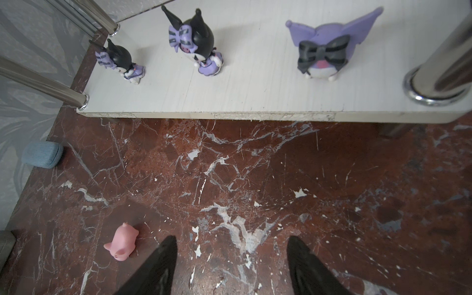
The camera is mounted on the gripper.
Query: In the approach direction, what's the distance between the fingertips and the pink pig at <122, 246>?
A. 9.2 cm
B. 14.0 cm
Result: A. 9.2 cm
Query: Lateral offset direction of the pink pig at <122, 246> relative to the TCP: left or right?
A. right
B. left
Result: B. left
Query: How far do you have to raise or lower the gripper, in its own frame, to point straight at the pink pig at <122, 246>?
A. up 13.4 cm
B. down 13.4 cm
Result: B. down 13.4 cm
